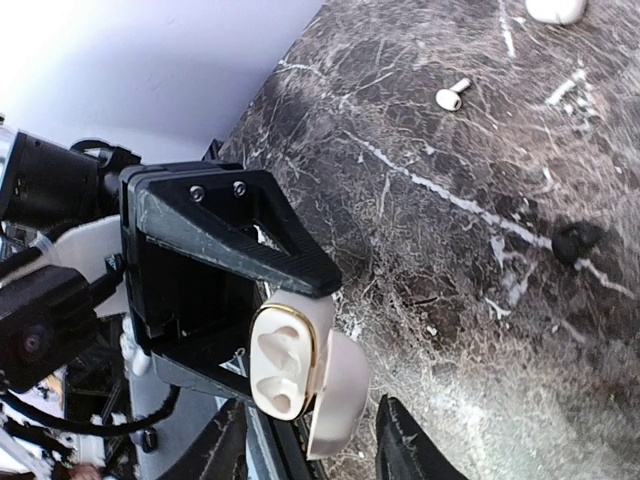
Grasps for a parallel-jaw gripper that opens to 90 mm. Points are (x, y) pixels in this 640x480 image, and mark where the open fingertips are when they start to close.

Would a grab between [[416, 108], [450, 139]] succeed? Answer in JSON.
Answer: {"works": false, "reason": "misses"}

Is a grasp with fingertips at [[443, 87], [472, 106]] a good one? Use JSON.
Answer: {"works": true}

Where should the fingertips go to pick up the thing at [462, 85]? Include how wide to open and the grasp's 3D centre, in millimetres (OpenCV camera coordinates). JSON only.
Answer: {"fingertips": [[425, 107], [485, 89]], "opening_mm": 53, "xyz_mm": [110, -109, 232]}

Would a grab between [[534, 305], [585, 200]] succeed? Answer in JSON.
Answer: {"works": false, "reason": "slips"}

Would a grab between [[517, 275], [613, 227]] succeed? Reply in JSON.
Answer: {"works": false, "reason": "slips"}

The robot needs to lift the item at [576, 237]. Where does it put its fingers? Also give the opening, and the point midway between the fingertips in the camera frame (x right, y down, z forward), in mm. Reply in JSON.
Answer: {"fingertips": [[531, 219], [603, 285]], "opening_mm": 58, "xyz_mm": [139, 5, 150]}

